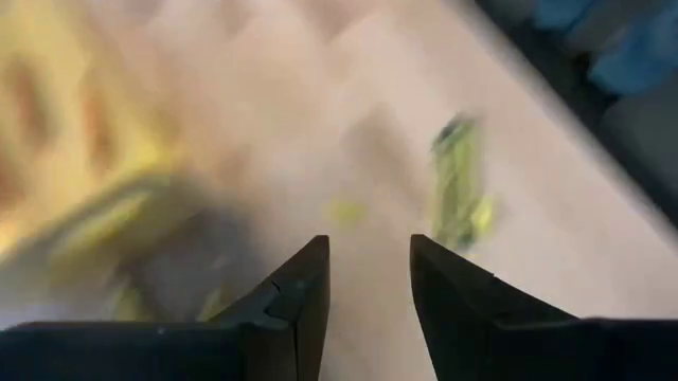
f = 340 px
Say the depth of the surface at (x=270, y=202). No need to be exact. 0.26 m.
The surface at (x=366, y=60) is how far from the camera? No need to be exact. 0.27 m.
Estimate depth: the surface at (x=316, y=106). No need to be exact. 0.27 m.
